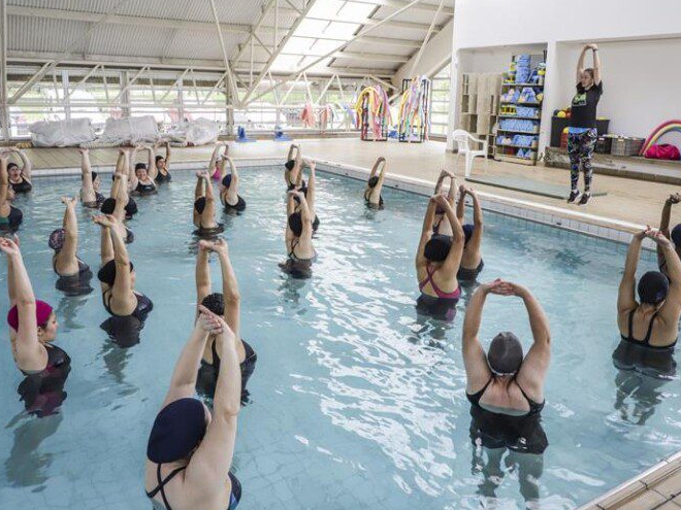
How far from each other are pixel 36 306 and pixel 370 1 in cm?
1793

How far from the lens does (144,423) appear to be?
12.3ft

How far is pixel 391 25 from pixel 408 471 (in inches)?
771

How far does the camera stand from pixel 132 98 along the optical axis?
19.9 metres

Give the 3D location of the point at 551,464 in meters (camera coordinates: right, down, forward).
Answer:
(1.17, 1.16, 3.36)

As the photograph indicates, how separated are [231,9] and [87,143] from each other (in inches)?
225

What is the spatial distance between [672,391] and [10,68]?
18.5 m

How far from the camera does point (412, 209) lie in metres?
9.94

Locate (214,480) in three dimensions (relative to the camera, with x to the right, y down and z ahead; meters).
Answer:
(-0.43, 0.77, 2.09)

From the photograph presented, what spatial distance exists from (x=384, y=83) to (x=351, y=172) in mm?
12561

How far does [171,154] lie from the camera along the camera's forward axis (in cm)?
1524

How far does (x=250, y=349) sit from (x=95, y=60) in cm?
1672

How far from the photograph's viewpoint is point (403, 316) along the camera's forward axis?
5440mm

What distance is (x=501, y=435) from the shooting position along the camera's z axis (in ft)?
10.8

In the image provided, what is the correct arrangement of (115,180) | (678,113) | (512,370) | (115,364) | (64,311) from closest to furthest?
(512,370) < (115,364) < (64,311) < (115,180) < (678,113)

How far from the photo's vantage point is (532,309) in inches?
114

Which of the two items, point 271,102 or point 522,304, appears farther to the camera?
point 271,102

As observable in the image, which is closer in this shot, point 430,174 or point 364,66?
point 430,174

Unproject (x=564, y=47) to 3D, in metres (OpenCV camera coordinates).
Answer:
(5.03, -4.65, 13.60)

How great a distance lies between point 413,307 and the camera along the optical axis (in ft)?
18.6

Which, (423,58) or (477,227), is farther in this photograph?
(423,58)

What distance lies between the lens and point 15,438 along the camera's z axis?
3515mm

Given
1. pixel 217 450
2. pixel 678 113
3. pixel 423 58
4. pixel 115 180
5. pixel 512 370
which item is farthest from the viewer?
pixel 423 58
